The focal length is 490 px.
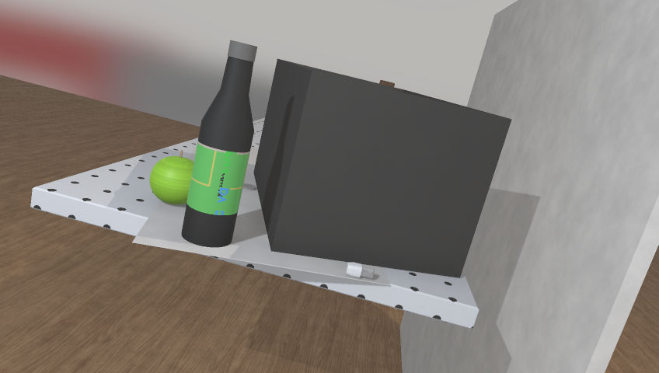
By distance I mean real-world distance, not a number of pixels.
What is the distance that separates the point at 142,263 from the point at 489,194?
148.6 cm

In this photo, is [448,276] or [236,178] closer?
[236,178]

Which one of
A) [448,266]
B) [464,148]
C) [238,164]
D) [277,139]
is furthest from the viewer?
[277,139]

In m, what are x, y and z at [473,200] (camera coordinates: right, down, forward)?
(0.186, 0.019, 0.637)

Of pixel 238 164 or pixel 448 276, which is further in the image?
pixel 448 276

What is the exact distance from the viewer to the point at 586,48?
0.832 meters

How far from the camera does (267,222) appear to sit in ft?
2.188

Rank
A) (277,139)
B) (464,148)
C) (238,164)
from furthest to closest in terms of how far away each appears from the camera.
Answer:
(277,139) → (464,148) → (238,164)

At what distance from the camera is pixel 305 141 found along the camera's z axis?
571 mm

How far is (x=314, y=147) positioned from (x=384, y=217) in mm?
128

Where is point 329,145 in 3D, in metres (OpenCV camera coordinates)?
(0.000, -0.048, 0.578)

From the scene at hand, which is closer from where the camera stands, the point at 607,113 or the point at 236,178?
the point at 236,178

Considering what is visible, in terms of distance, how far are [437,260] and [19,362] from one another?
4.150ft

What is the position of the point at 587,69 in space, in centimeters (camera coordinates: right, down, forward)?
(42.1, -19.1, 80.5)

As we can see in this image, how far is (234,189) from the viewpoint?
562mm

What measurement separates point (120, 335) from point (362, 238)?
124.3 centimetres

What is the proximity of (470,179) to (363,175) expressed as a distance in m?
0.142

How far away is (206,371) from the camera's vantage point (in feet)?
4.902

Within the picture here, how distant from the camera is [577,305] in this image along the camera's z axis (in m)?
0.637

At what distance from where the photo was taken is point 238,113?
1.770 feet

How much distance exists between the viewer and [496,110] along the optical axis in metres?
1.359

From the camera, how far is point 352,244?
0.620 metres

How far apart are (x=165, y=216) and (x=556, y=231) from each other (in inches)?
22.65
